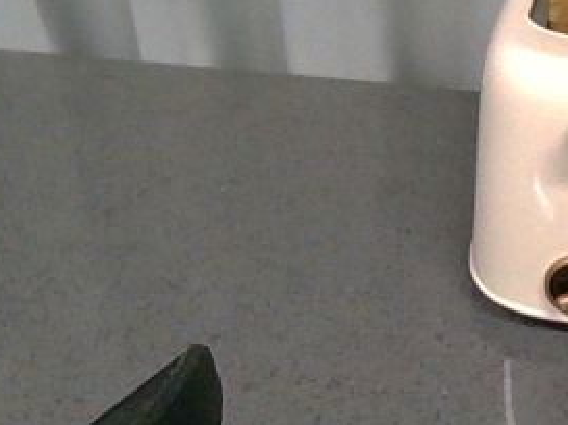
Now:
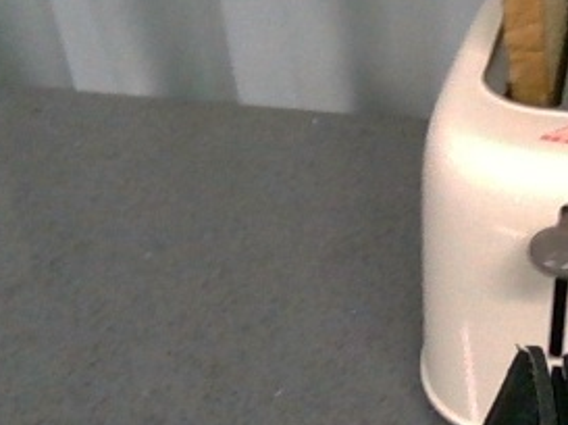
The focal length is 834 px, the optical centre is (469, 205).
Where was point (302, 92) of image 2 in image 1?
[348, 63]
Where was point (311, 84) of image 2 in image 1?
[356, 56]
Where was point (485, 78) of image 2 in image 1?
[530, 15]
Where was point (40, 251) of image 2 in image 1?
[129, 184]
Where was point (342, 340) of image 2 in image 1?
[398, 251]
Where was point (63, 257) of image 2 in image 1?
[150, 189]
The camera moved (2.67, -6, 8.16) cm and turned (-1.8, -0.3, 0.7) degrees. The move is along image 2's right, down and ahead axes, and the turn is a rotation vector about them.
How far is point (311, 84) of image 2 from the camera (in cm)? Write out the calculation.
In image 1: (356, 56)
Lens distortion: small
Corrected for the turn = (356, 56) rotated by (1.8, 0.3, -0.7) degrees = (358, 30)
Parallax in y = 30 - 84 = -54 px
Pixels from centre = 30 - 205 = -175 px
Depth = (focal length * move down - pixels from centre * move ahead) / parallax = (834 * (-6) - (-175) * 8.16) / (-54) = (-5004 - (-1428)) / (-54) = -3576 / (-54) = 66.2 cm
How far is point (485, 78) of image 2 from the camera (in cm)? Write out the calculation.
In image 1: (530, 15)
Lens distortion: small
Corrected for the turn = (530, 15) rotated by (1.8, 0.3, -0.7) degrees = (532, -14)
Parallax in y = -14 - 78 = -92 px
Pixels from centre = -14 - 205 = -219 px
Depth = (focal length * move down - pixels from centre * move ahead) / parallax = (834 * (-6) - (-219) * 8.16) / (-92) = (-5004 - (-1787.04)) / (-92) = -3216.96 / (-92) = 35.0 cm
